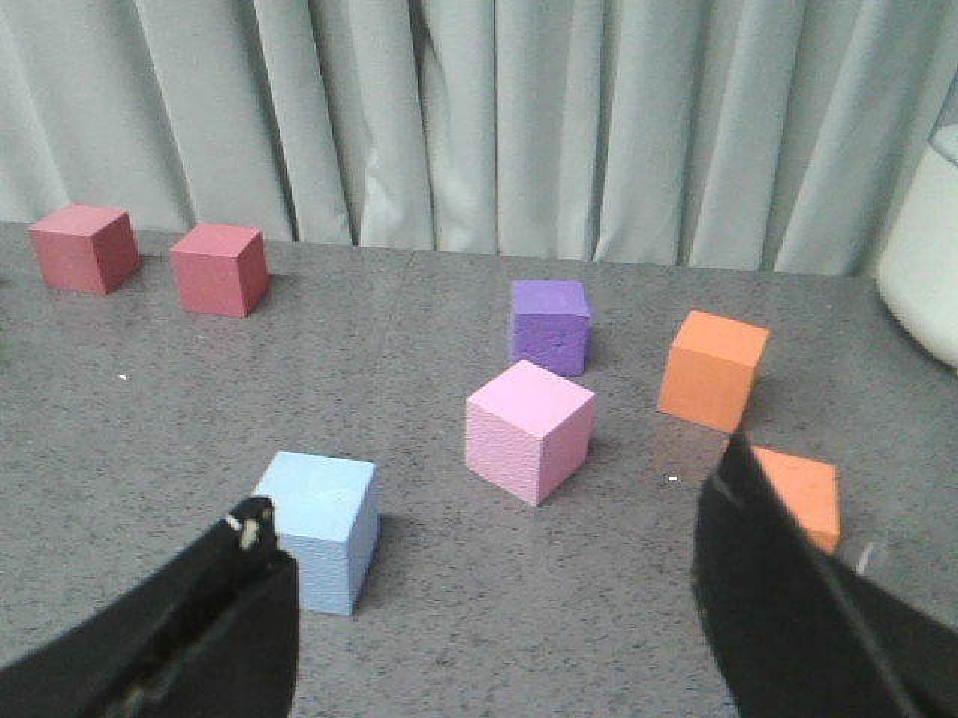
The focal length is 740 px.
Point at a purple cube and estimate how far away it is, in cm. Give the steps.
Location: (550, 307)
Endpoints: (511, 326), (588, 329)
Apparent span = √((588 - 511)² + (329 - 326)²) = 77 px
True span ≈ 6.1 cm
Depth = focal length · true span / apparent span = 740 · 6.1 / 77 = 58.6 cm
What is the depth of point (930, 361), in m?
0.643
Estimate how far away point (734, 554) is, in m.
0.099
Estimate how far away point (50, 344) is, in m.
0.617
